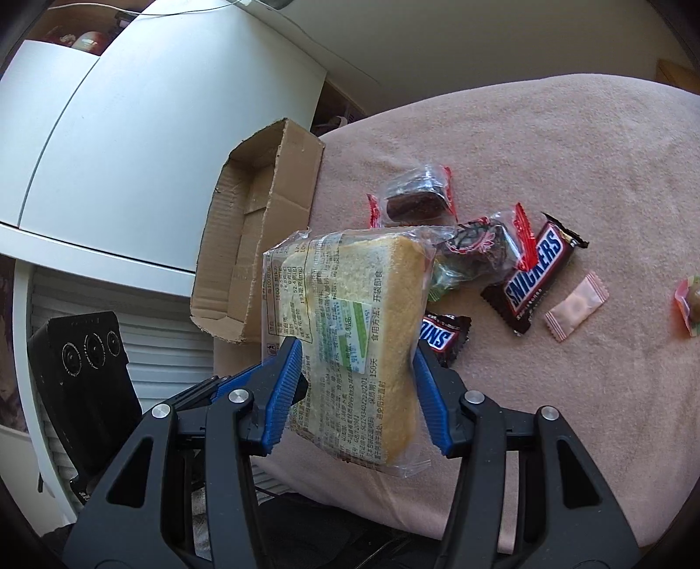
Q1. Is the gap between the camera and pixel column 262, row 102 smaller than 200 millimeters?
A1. No

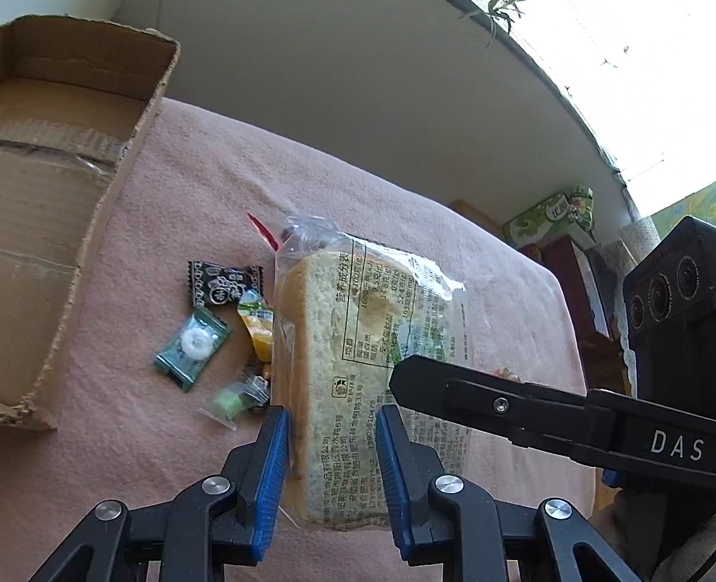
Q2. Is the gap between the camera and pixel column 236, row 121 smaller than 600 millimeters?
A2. Yes

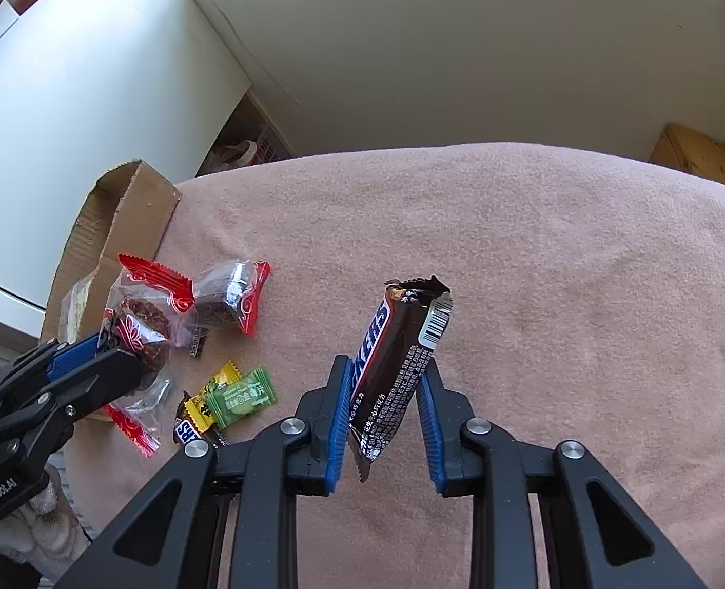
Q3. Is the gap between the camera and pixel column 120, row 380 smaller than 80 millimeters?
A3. No

